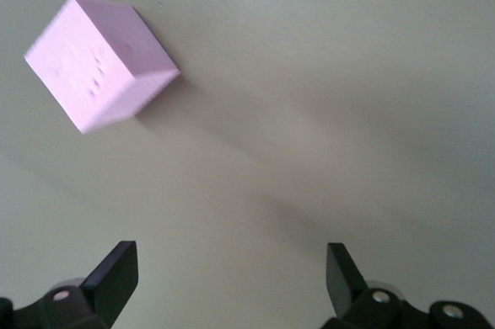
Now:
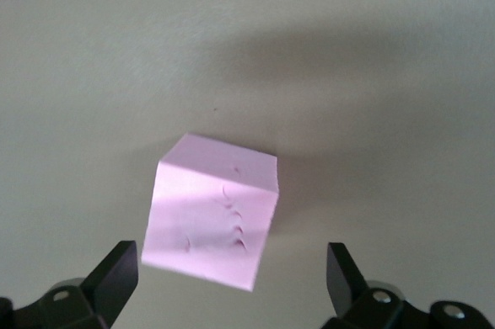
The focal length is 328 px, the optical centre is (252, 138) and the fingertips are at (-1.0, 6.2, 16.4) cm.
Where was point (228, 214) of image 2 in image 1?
[95, 67]
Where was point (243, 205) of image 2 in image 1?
[107, 69]
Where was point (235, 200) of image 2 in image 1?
[104, 61]
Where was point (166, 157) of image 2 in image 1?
out of view
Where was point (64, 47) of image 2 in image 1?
out of view
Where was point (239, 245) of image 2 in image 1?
[90, 95]
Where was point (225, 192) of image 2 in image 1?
[101, 49]
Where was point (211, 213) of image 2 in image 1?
[85, 58]
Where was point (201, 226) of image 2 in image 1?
[73, 62]
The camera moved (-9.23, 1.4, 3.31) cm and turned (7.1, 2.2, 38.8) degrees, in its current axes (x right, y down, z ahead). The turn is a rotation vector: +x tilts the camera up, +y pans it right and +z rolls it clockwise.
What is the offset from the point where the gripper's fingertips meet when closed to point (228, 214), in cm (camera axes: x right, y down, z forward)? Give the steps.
Match in image 1: (95, 67)
Lens distortion: small
Corrected for the turn = (95, 67) rotated by (-7.1, -2.2, -38.8) degrees = (83, 224)
Disparity in x = 83 − 228 = -145 px
Pixels from centre = 83 − 252 = -169 px
Depth = (focal length × move right − pixels from centre × move ahead) / disparity = (328 × (-9.23) − (-169) × 3.31) / (-145) = (-3027.44 − (-559.39)) / (-145) = -2468.05 / (-145) = 17.0 cm
Right of the camera = (x − centre x) × depth / focal length = (228 − 252) × 17.0 / 328 = -1.2 cm
Down from the camera = (y − centre y) × depth / focal length = (214 − 138) × 17.0 / 328 = 3.9 cm
From the fingertips = (right, down, depth) − fingertips = (-1.2, 3.9, 17.0) − (-1.0, 6.2, 16.4) = (-0.2, -2.3, 0.6) cm
Between the fingers? no
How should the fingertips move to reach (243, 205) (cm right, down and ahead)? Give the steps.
Match in image 1: (107, 69)
Lens distortion: small
Corrected for the turn = (107, 69) rotated by (-7.1, -2.2, -38.8) degrees = (94, 218)
Disparity in x = 94 − 243 = -149 px
Pixels from centre = 94 − 252 = -158 px
Depth = (focal length × move right − pixels from centre × move ahead) / disparity = (328 × (-9.23) − (-158) × 3.31) / (-149) = (-3027.44 − (-522.98)) / (-149) = -2504.46 / (-149) = 16.8 cm
Right of the camera = (x − centre x) × depth / focal length = (243 − 252) × 16.8 / 328 = -0.5 cm
Down from the camera = (y − centre y) × depth / focal length = (205 − 138) × 16.8 / 328 = 3.4 cm
From the fingertips = (right, down, depth) − fingertips = (-0.5, 3.4, 16.8) − (-1.0, 6.2, 16.4) = (0.5, -2.8, 0.4) cm
Between the fingers? no
